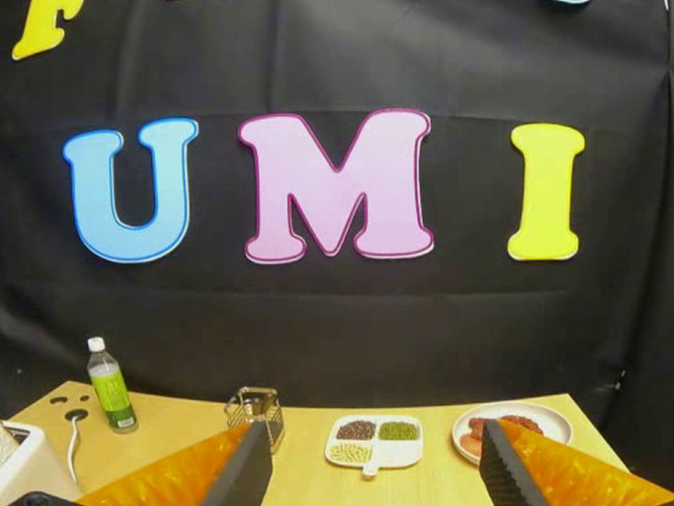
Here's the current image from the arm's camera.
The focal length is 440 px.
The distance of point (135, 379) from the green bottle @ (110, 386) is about 0.236 metres.
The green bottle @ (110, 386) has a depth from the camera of 0.693 metres.
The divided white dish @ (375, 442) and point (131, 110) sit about 0.876 metres from each other.
